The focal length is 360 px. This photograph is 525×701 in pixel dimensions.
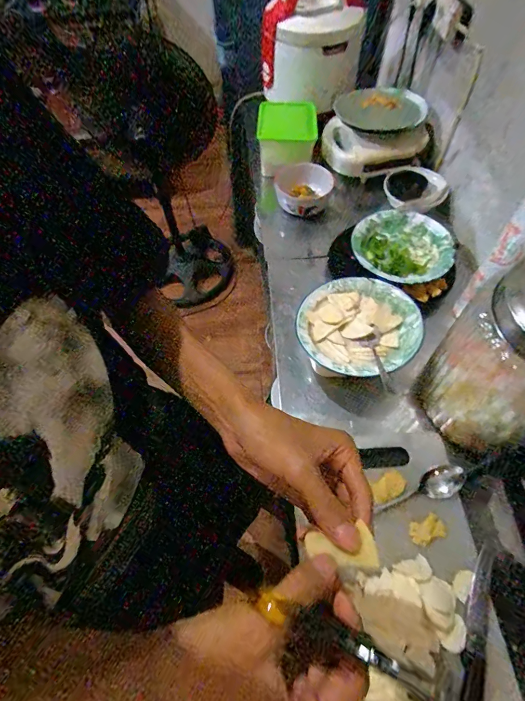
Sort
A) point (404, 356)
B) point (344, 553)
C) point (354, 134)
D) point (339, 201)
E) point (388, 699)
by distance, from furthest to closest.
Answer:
point (339, 201)
point (354, 134)
point (404, 356)
point (388, 699)
point (344, 553)

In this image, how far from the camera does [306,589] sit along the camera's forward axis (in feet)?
0.737

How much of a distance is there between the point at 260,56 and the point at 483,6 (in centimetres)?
56.0

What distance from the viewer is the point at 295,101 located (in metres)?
0.999

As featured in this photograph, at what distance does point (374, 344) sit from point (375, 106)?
0.736m

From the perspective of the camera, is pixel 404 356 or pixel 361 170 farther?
pixel 361 170

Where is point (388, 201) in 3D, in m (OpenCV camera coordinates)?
(0.323, -0.382, 0.931)

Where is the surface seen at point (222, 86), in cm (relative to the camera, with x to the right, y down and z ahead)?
(-12.8, -84.1, 115.8)

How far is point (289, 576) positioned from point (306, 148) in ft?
3.202

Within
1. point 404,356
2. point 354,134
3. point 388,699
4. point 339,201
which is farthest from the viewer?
point 339,201

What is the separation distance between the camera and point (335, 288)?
710 millimetres

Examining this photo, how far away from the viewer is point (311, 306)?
686mm

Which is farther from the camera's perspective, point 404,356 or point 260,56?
point 260,56

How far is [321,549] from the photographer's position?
0.236m

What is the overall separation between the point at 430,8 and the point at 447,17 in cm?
6.9

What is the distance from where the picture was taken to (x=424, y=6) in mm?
865

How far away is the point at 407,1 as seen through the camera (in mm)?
920

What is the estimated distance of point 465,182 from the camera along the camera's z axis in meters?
0.884

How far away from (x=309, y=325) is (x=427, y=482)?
319mm

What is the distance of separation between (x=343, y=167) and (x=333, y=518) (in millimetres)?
957

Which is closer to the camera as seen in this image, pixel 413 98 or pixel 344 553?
pixel 344 553

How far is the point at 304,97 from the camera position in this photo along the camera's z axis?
39.58 inches

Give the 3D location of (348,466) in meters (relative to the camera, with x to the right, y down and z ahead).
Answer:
(0.063, 0.085, 0.266)
